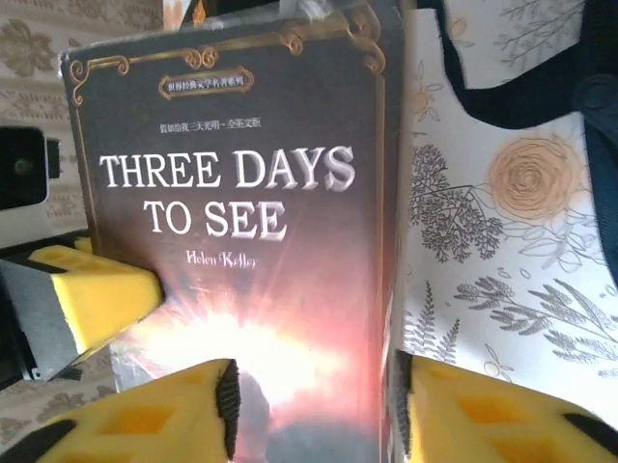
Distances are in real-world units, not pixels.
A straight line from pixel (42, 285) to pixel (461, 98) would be 21.6 centimetres long.
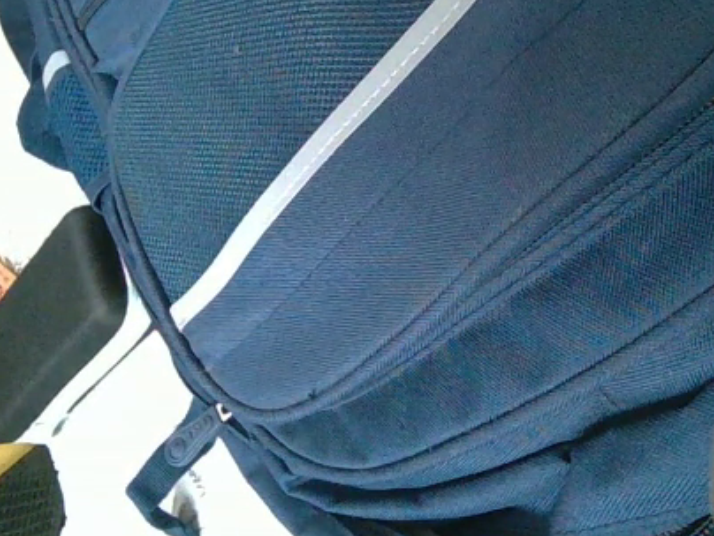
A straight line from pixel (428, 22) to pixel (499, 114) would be 3.3 centimetres long.
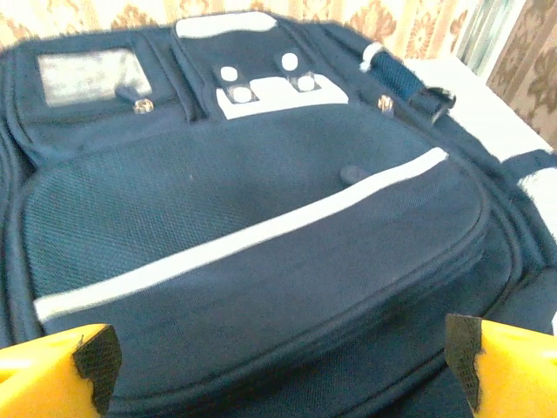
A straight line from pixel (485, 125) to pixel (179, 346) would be 33.4 centimetres long.
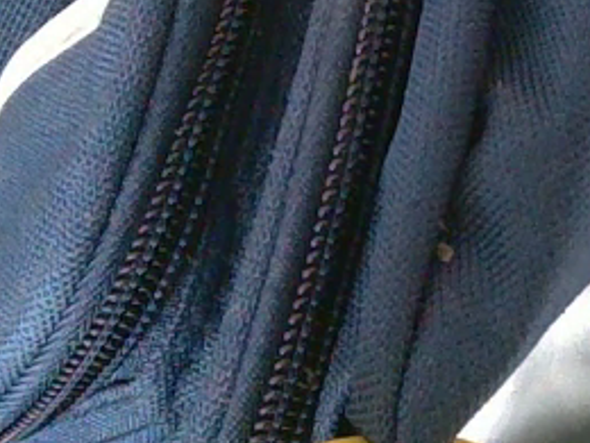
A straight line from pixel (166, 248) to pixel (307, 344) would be 3.1 centimetres long.
